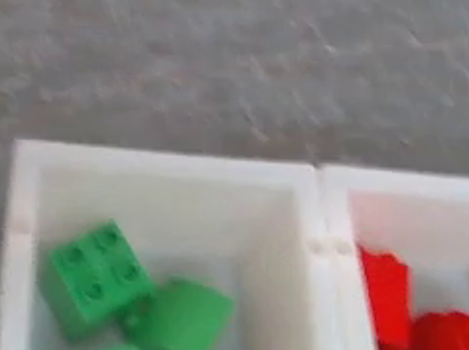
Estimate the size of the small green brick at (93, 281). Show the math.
Actual span: about 3.4 cm
Endpoints: (73, 240), (113, 319)
Span in pixels = sqrt((113 - 73)^2 + (319 - 240)^2) = 89 px
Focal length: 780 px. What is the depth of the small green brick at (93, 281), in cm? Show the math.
Depth = focal length * actual span / span in pixels = 780 * 3.4 / 89 = 29.8 cm
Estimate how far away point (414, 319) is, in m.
0.343
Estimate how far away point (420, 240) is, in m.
0.346
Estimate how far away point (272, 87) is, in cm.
43.0
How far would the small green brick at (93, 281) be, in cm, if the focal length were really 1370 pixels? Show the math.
Depth = focal length * actual span / span in pixels = 1370 * 3.4 / 89 = 52.3 cm
